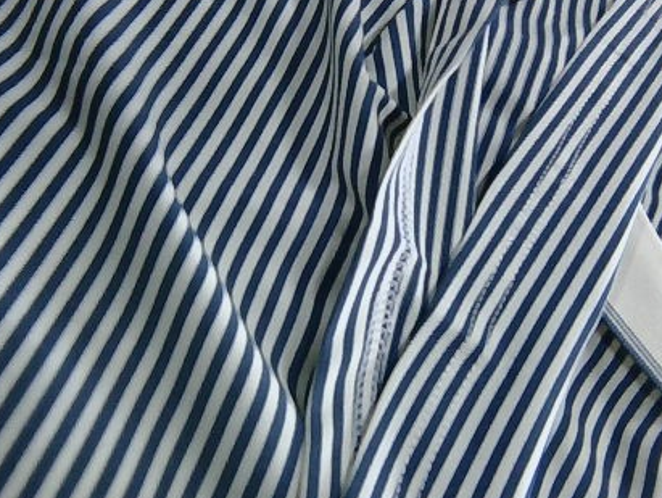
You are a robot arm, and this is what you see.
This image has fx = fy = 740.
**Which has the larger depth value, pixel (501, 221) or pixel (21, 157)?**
pixel (501, 221)

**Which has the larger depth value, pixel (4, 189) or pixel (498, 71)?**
pixel (498, 71)

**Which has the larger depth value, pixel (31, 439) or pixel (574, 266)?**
pixel (574, 266)

